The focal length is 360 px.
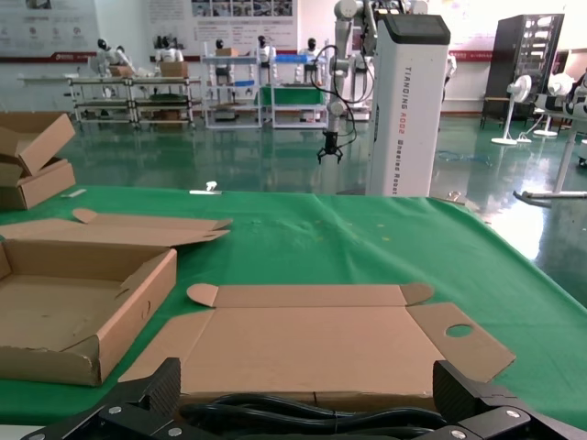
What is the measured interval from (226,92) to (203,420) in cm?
488.4

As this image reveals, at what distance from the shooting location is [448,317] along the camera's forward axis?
40.9cm

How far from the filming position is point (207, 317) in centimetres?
42.1

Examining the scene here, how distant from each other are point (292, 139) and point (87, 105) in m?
2.77

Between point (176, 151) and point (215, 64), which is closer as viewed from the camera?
point (176, 151)

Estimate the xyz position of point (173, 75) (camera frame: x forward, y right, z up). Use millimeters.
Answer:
(4433, -1504, 1808)

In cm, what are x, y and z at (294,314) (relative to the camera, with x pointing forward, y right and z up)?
(42.4, 0.0, -11.1)

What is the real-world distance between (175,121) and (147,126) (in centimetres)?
47.9

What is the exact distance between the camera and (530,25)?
429.7cm

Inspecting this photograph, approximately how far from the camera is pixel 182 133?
14.643 feet

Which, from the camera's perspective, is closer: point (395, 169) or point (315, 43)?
point (395, 169)

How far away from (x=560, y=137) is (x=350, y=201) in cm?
515.2

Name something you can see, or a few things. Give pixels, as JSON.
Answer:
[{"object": "cords", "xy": [303, 417]}]

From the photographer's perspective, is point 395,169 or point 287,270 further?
point 395,169

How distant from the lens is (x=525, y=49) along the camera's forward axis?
4.40 m

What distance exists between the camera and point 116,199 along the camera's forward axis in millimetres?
812

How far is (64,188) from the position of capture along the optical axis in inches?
33.42

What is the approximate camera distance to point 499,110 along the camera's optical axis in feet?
15.99
